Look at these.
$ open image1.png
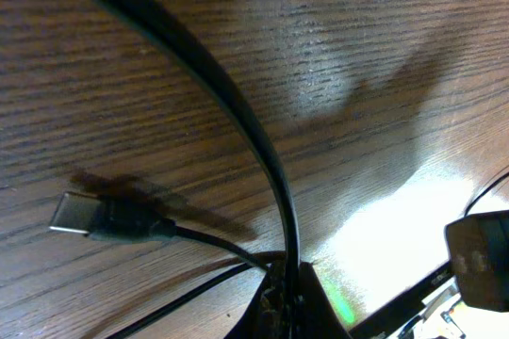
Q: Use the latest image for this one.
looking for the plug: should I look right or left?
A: left
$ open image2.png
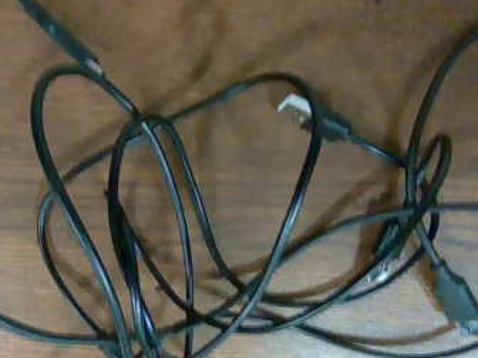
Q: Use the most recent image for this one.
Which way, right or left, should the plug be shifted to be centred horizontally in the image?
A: left
